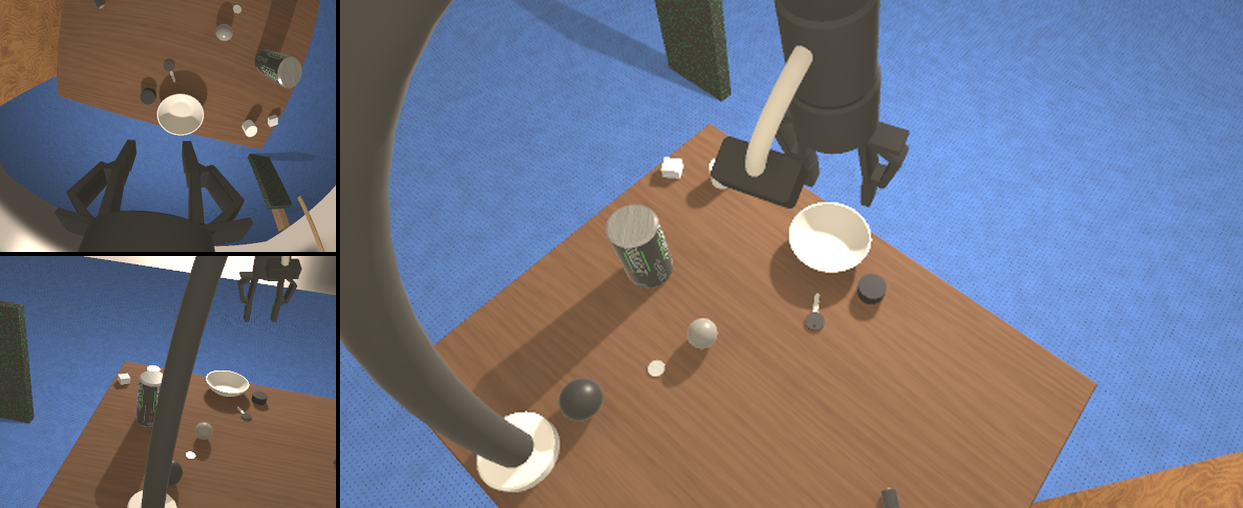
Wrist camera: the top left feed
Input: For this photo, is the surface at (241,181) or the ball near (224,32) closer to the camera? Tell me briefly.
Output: I'd say the ball near (224,32).
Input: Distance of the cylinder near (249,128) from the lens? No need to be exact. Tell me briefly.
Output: Somewhere near 16 inches.
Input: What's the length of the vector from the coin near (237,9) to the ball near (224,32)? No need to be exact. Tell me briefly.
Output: 3 inches
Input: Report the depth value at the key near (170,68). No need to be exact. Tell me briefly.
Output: Close to 15 inches.
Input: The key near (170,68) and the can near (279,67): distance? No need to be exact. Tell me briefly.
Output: ~10 inches
